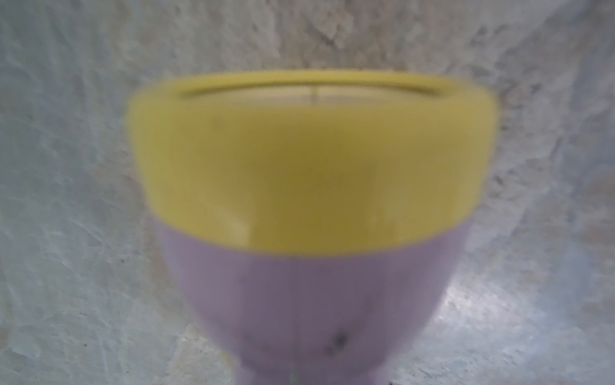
Q: Answer this for the image: the spot at [59, 221] closer to the camera than the spot at [510, 190]? Yes or no?
A: No.
Q: Given the spot at [357, 30] and the spot at [439, 376], return the one farther from the camera.
A: The spot at [439, 376].
Q: How far does the spot at [498, 147] lie from the point of view of this shot, in centimetres?
A: 6.3 centimeters.
Q: Work out how far the spot at [357, 30] is from the spot at [510, 190]. (in centimetres)
A: 4.8 centimeters.
Q: I'm wondering how far the spot at [103, 116] is from the spot at [498, 147]. (in centimetres)
A: 9.7 centimeters.
Q: Report the depth value at the spot at [521, 174]. (in centimetres)
A: 6.3 centimeters.
Q: What's the depth of the spot at [103, 116] in this frame, in centimetres?
A: 7.5 centimeters.
Q: From the spot at [521, 174], how far is the spot at [439, 376], in centimetres?
A: 6.5 centimeters.
